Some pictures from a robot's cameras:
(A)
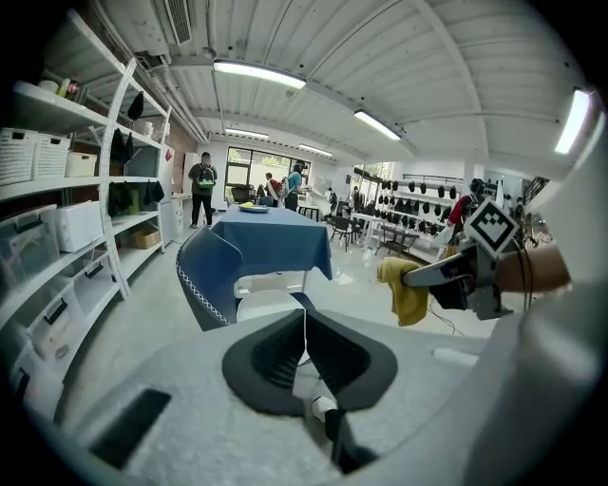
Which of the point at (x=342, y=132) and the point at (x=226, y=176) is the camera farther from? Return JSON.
{"answer": "point at (x=226, y=176)"}
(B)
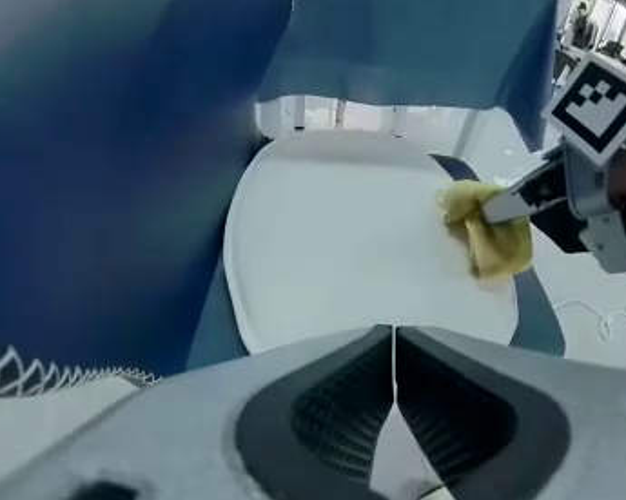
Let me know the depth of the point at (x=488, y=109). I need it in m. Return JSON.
{"answer_m": 0.48}
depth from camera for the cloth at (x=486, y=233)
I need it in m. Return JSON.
{"answer_m": 0.25}
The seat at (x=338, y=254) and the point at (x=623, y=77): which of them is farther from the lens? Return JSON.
{"answer": "seat at (x=338, y=254)"}
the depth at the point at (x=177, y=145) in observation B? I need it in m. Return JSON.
{"answer_m": 0.22}
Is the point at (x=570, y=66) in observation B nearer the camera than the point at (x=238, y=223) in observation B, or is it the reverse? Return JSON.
{"answer": "point at (x=238, y=223) in observation B"}
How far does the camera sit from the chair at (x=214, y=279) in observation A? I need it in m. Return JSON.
{"answer_m": 0.38}
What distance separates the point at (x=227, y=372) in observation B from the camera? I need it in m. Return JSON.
{"answer_m": 0.08}
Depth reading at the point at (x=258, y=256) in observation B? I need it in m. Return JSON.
{"answer_m": 0.27}
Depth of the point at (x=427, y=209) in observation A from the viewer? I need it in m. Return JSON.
{"answer_m": 2.68}
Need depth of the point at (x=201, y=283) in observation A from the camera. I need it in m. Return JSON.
{"answer_m": 0.28}
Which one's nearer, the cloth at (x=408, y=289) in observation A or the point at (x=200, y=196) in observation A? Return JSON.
{"answer": "cloth at (x=408, y=289) in observation A"}
